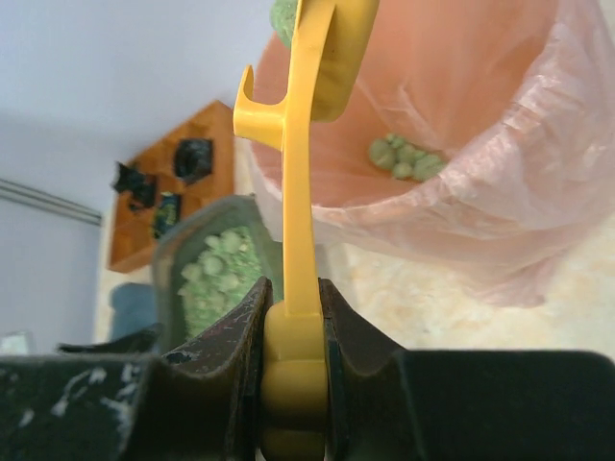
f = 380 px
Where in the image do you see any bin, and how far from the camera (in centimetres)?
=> (480, 212), 22 cm
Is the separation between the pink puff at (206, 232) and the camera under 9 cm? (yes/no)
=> This image doesn't seem to have a pink puff in it.
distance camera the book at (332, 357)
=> I don't see a book.
